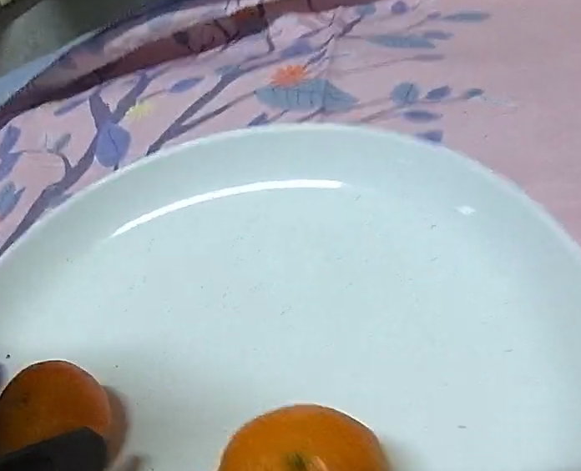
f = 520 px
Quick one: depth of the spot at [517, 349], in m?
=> 0.147 meters.
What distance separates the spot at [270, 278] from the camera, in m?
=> 0.202 meters.
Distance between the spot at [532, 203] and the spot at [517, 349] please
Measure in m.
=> 0.054 meters.
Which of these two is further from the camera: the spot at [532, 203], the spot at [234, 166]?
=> The spot at [234, 166].
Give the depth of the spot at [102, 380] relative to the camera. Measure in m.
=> 0.184 meters.
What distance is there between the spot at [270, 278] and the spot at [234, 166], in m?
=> 0.063 meters.
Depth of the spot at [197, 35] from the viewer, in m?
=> 0.444 meters.
